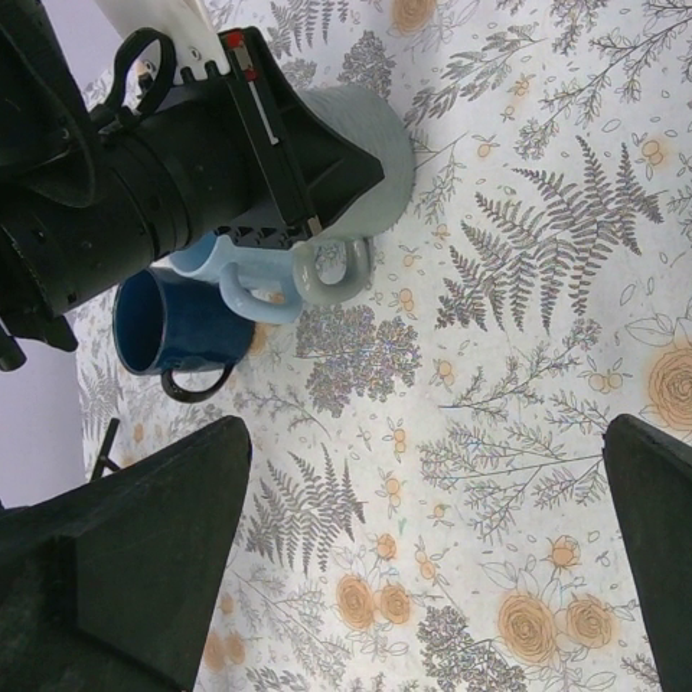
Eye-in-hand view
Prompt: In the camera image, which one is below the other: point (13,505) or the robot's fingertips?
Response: point (13,505)

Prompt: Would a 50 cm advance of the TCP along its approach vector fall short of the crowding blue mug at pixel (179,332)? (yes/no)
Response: no

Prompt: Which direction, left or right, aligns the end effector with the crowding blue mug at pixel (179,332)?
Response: left

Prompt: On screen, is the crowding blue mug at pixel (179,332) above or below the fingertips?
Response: above

